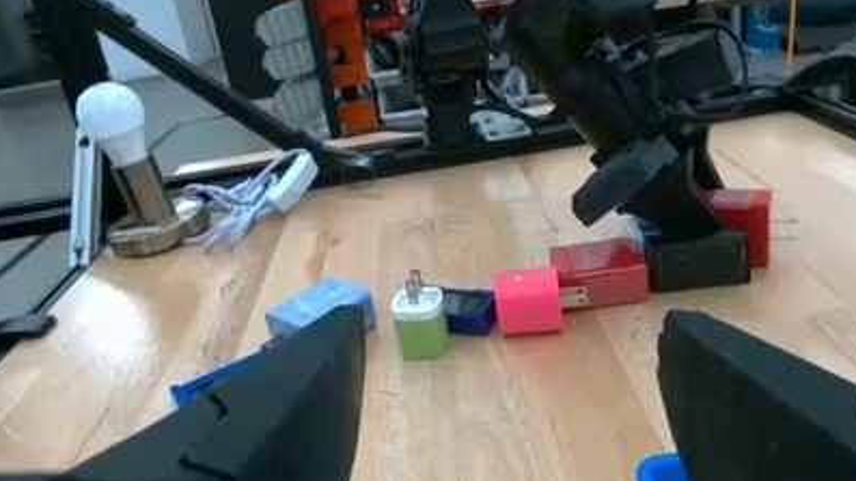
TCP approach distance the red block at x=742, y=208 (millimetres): 320
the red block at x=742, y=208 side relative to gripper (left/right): right
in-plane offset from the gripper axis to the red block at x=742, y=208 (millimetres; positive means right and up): [181, -97]
